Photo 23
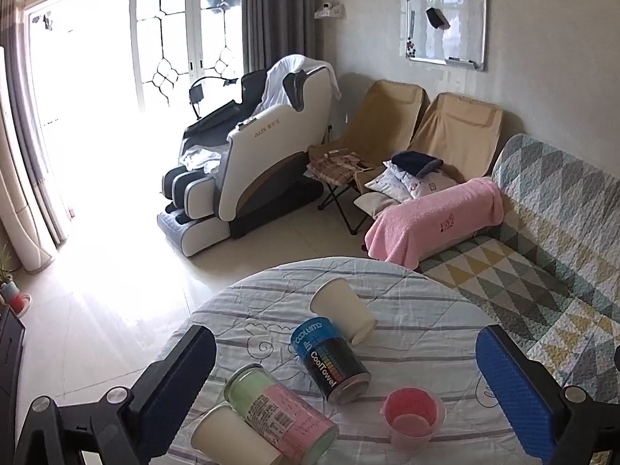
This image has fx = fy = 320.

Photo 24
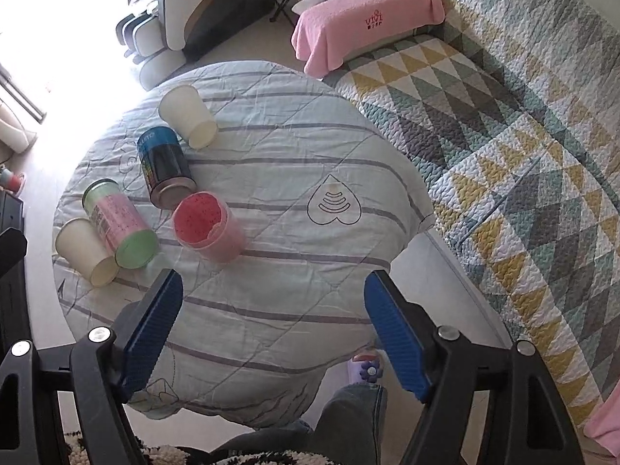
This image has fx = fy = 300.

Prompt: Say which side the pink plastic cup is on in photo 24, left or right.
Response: left

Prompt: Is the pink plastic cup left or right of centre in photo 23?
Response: right

